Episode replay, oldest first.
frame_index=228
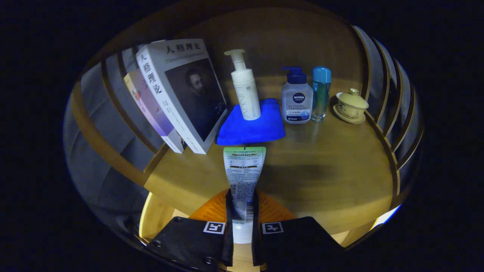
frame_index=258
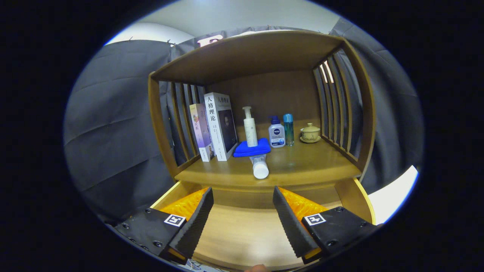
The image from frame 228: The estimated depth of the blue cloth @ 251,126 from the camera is 9.5 inches.
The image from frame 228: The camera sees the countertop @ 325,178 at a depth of 6.0 inches.
